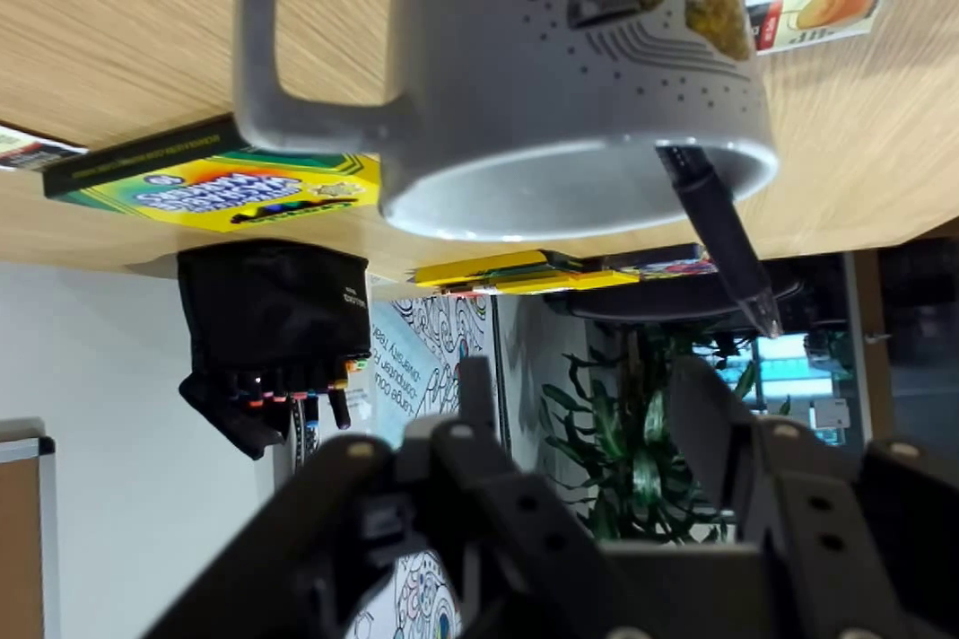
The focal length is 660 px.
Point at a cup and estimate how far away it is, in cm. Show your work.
Position in the image: (509, 100)
Edges: (235, 121), (770, 121)
Apparent span = 770 − 235 = 535 px
Actual span ≈ 10.9 cm
Depth = focal length × actual span ÷ apparent span = 660 × 10.9 ÷ 535 = 13.4 cm
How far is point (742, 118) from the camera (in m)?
0.129
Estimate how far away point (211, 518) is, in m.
0.887
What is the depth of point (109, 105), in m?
0.294
